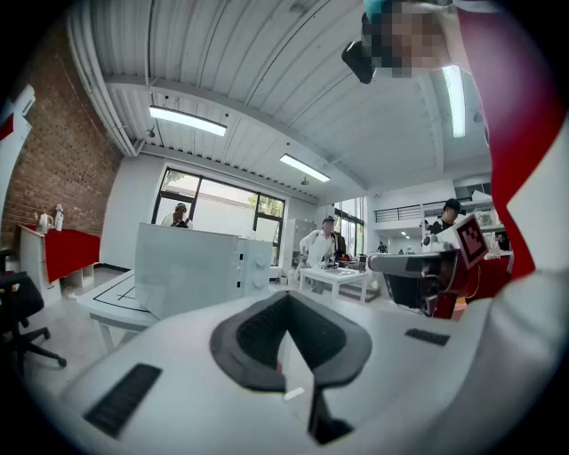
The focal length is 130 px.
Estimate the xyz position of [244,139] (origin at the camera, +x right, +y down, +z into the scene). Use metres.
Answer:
(-0.749, -1.625, 2.238)

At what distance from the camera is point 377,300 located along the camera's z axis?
2277 millimetres

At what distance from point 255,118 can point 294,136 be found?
0.68 meters

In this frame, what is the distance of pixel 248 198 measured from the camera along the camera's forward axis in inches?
148.68

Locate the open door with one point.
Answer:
(182, 267)

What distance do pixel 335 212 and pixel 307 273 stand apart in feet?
14.29

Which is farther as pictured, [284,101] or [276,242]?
[276,242]

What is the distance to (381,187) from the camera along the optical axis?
2.96 meters

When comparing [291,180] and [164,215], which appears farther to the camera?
[291,180]

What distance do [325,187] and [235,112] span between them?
3153 mm

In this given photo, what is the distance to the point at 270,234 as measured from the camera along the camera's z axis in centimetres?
405.3

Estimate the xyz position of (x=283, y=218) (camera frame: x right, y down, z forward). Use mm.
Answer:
(-42, -206, 4305)

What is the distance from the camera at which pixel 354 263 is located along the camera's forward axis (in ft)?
13.43

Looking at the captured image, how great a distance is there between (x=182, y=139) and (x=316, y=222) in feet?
14.64

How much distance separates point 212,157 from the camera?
2832mm

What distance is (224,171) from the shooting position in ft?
10.13

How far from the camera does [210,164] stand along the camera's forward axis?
289.4cm
